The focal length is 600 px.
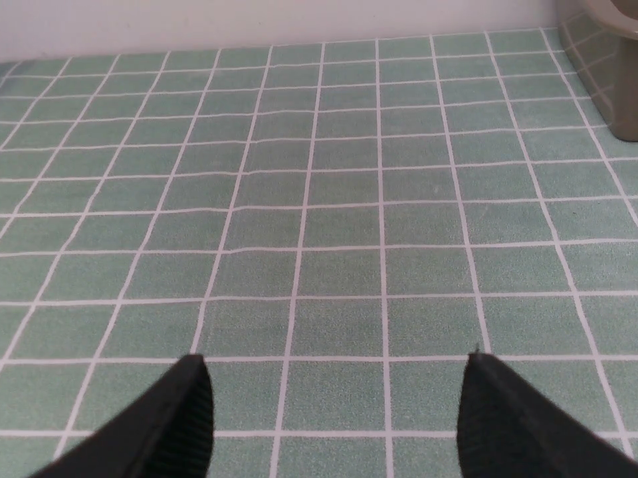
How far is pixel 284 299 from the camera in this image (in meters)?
0.323

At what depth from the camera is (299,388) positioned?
280mm

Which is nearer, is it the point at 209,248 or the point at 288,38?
the point at 209,248

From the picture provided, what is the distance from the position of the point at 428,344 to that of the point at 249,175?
0.182 meters

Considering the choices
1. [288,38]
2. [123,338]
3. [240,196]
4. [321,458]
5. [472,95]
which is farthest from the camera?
[288,38]

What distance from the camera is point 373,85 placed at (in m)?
0.489

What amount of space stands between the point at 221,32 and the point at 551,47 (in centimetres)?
29.4

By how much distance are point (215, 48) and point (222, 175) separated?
0.214 m

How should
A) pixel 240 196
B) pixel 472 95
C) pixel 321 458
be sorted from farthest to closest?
pixel 472 95 → pixel 240 196 → pixel 321 458

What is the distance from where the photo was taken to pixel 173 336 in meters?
0.309

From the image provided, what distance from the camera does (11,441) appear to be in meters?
0.271

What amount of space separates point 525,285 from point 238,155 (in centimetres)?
21.8

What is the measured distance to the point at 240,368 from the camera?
29.1 centimetres

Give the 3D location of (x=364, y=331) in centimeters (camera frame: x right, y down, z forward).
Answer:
(2.3, 4.7, 30.2)

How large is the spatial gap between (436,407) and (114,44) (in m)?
0.475

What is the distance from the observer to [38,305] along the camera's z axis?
1.097 ft

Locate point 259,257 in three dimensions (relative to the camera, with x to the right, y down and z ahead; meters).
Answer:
(-0.035, 0.011, 0.349)

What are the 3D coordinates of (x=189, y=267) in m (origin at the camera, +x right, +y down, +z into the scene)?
(-0.075, 0.017, 0.347)

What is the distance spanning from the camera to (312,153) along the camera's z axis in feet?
1.394

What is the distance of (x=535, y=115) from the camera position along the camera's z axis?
1.437ft

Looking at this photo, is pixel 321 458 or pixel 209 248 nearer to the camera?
pixel 321 458

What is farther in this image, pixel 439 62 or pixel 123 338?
pixel 439 62

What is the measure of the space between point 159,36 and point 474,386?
0.542 metres
